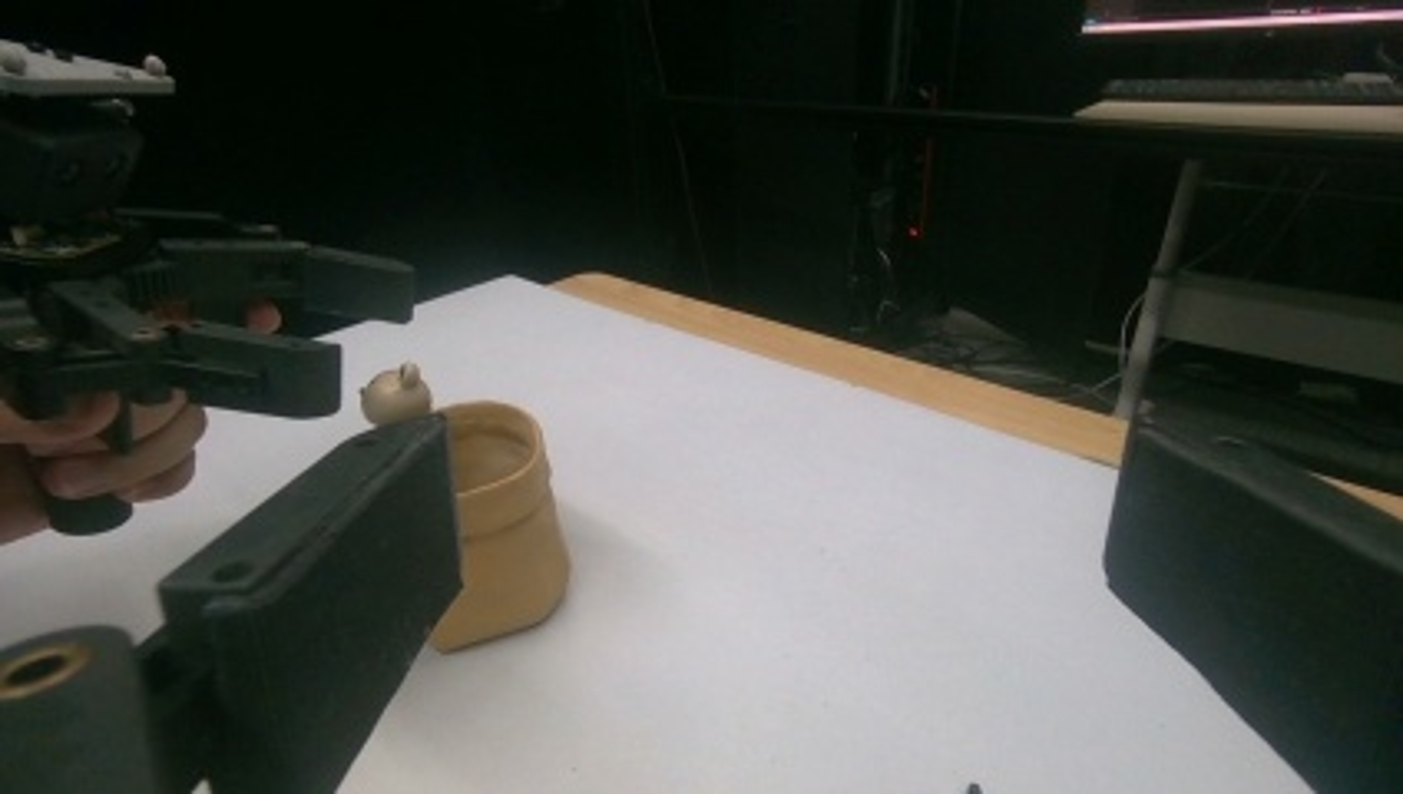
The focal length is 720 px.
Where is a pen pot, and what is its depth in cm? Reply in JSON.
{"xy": [507, 521], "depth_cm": 27.0}
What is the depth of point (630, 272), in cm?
169.9
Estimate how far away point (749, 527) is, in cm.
36.3
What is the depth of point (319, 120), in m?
1.09
